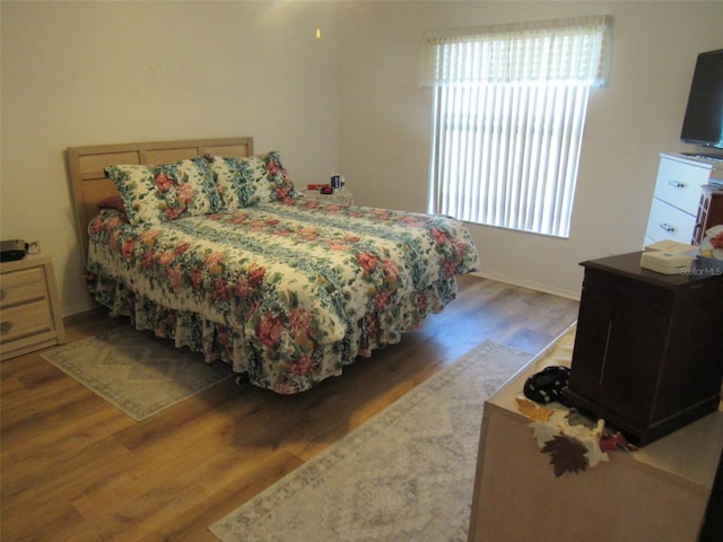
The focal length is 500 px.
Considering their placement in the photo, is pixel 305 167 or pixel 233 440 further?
pixel 305 167

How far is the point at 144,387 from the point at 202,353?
383 millimetres

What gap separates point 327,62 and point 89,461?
3.95 metres

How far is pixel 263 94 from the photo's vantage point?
428 cm

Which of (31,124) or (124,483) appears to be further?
(31,124)

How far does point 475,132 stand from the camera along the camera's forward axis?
4.18m

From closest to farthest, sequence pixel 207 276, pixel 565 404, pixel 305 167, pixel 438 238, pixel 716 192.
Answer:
pixel 565 404, pixel 716 192, pixel 207 276, pixel 438 238, pixel 305 167

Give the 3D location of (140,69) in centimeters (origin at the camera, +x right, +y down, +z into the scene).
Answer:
(-152, -139, 344)

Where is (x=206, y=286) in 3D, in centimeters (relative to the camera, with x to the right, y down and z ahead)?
(-76, 7, 246)

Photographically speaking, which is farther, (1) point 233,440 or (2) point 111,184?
(2) point 111,184

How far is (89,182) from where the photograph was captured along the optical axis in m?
3.27

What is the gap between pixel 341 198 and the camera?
437cm

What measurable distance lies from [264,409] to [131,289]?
1.17 meters

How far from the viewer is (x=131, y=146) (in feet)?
11.3

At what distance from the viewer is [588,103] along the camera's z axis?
3.55 meters

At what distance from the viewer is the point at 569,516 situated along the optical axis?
3.61 feet

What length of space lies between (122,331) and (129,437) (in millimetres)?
1155

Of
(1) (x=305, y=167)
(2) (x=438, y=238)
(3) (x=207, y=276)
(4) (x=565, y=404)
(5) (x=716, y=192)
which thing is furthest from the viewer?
(1) (x=305, y=167)

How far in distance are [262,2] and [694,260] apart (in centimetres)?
401

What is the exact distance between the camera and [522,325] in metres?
3.40

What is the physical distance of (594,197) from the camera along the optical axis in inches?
144

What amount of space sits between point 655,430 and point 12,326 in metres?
3.09

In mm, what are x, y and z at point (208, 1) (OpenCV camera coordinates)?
(-1137, -2002, 3723)
